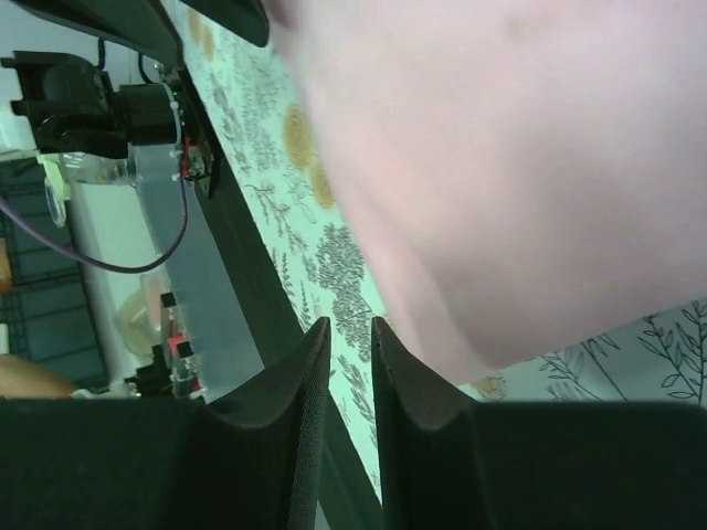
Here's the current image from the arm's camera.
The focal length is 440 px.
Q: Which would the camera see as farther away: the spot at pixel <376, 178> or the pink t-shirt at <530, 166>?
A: the spot at pixel <376, 178>
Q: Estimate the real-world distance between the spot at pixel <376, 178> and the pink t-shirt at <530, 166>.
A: 6.6 cm
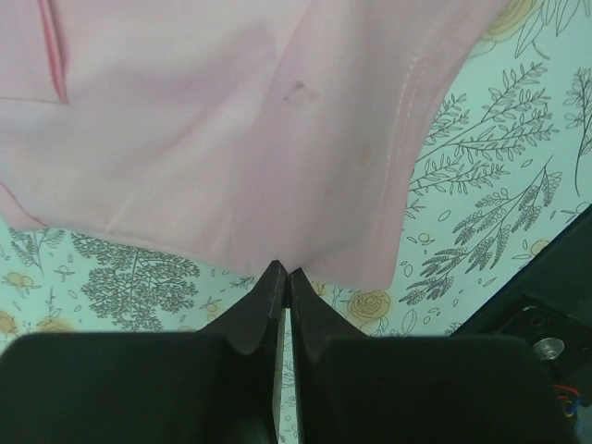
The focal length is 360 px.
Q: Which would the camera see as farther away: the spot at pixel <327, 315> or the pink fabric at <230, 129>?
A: the pink fabric at <230, 129>
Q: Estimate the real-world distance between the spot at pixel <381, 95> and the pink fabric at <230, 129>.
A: 7.4 cm
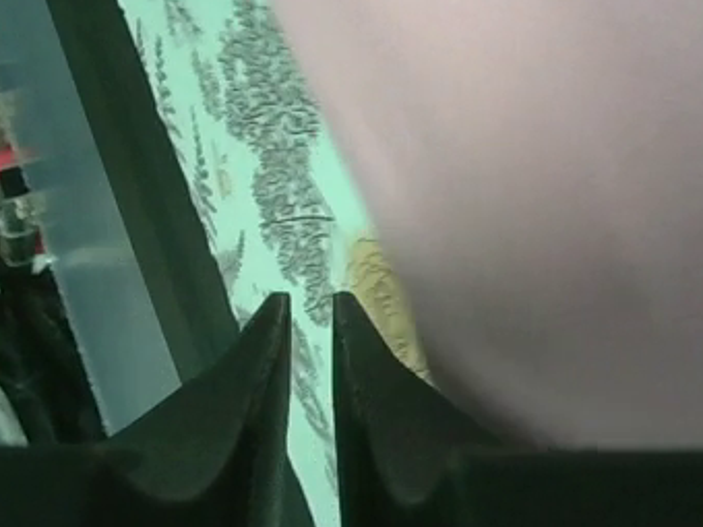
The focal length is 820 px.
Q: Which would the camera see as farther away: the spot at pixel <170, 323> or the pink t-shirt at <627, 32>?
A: the spot at pixel <170, 323>
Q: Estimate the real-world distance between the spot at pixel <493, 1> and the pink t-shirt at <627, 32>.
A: 2.5 cm
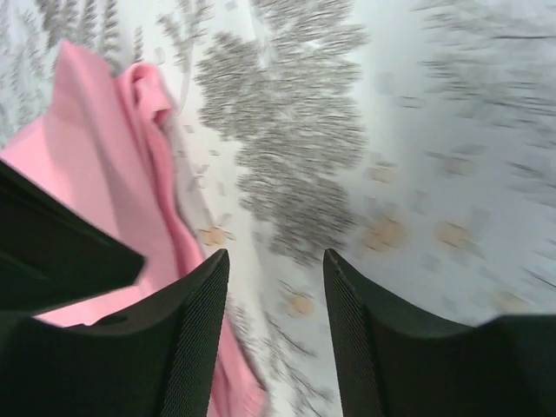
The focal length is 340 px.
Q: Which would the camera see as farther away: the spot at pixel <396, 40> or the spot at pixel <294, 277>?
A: the spot at pixel <294, 277>
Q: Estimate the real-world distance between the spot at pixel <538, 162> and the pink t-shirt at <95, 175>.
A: 20.4 cm
